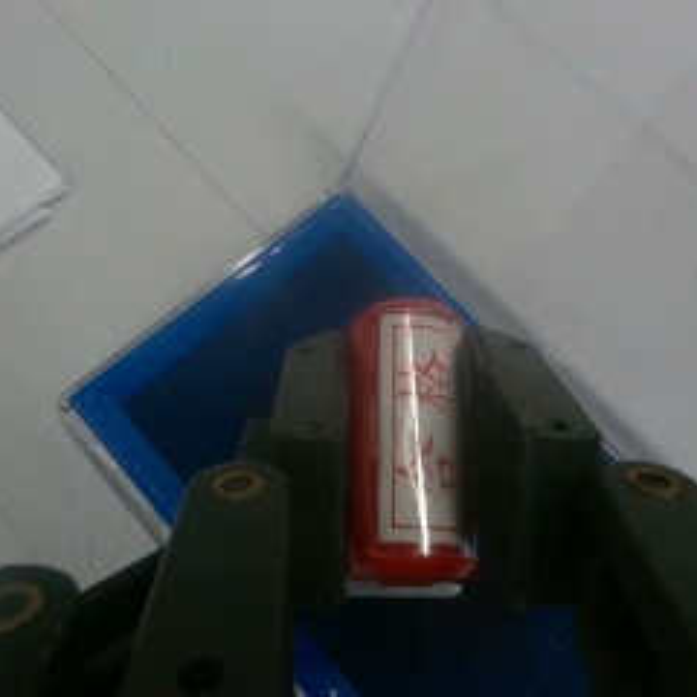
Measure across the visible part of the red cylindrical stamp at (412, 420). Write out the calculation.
Physical span ≈ 4.5 cm
Edges: (412, 300), (412, 585)
Apparent span = 585 - 300 = 285 px
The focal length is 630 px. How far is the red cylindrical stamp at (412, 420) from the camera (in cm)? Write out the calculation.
Depth = focal length × physical span / apparent span = 630 × 4.5 / 285 = 9.9 cm
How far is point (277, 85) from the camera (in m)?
0.187
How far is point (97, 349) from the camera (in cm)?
15.7
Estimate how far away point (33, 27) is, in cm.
18.8
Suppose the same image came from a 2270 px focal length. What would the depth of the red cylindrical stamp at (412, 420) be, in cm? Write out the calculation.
Depth = focal length × physical span / apparent span = 2270 × 4.5 / 285 = 35.8 cm
